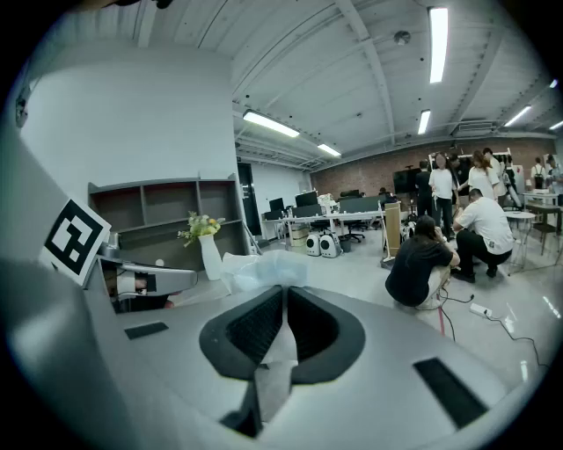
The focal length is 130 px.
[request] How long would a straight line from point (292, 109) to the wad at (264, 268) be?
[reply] Approximately 3.07 metres.
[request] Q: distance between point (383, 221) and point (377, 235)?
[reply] Approximately 1.70 metres.
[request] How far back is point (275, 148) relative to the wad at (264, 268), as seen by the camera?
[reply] Approximately 3.45 metres.
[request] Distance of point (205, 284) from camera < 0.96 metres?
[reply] Yes.
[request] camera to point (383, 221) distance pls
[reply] Approximately 1.62 metres.
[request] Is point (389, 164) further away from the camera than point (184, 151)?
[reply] Yes.
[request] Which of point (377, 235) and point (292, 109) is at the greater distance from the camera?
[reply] Point (377, 235).
